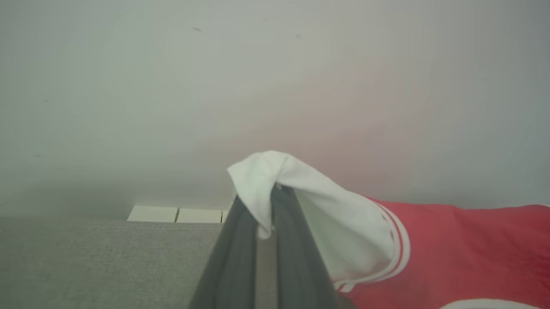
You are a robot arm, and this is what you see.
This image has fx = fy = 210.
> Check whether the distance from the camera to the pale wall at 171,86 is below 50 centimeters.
yes
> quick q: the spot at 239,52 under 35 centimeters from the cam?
yes
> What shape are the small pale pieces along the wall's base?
They are roughly rectangular.
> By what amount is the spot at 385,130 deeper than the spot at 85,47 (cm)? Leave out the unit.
7.4
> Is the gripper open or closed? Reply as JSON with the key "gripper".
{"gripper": "closed"}
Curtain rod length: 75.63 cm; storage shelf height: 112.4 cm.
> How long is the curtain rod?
75.63 cm
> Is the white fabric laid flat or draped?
Draped and folded over
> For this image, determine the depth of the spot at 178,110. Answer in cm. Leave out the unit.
31.3
